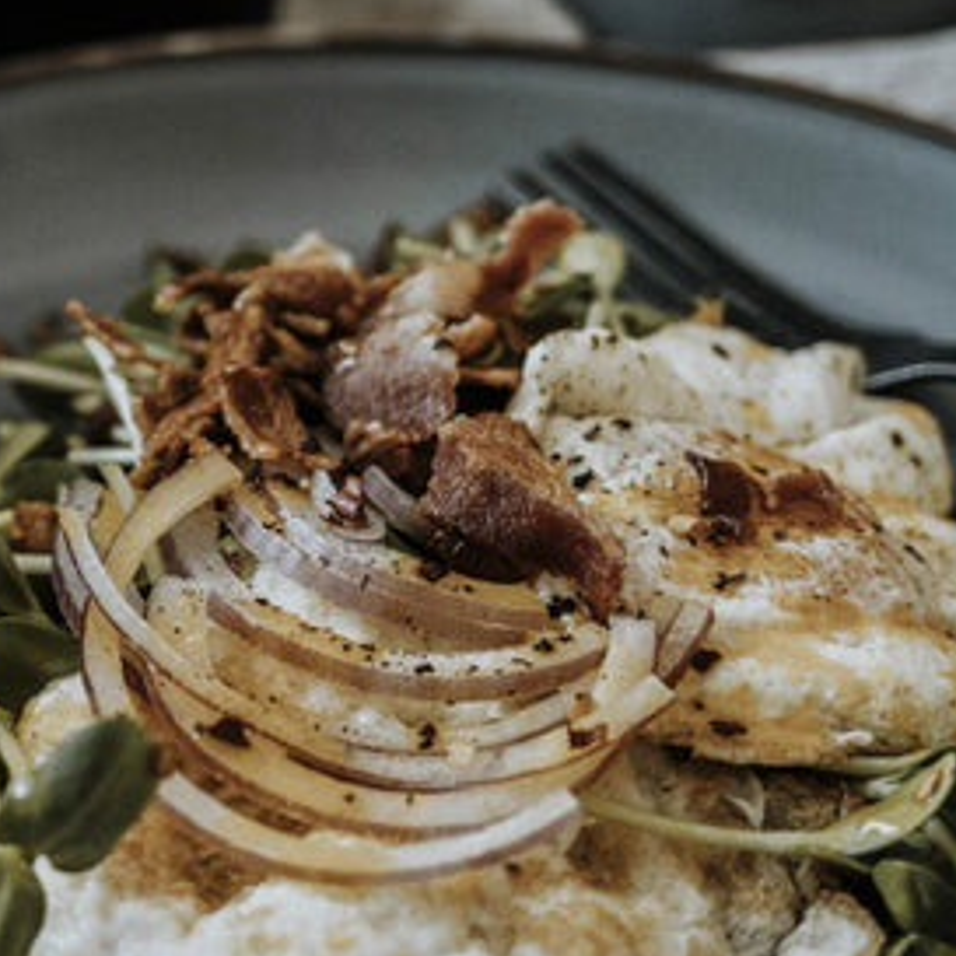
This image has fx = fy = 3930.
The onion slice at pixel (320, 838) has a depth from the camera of 41.1cm.
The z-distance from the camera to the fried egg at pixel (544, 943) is 40.8cm.
